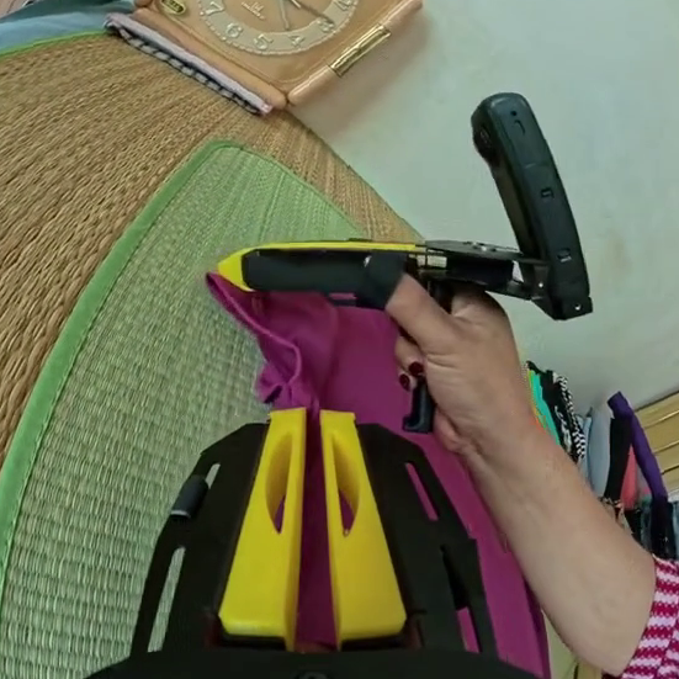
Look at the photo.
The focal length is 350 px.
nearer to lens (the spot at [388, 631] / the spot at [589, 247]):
the spot at [388, 631]
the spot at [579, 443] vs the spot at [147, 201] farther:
the spot at [579, 443]
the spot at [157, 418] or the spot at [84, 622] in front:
the spot at [84, 622]
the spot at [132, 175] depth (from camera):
11.9 in
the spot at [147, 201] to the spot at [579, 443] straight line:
54.9 in
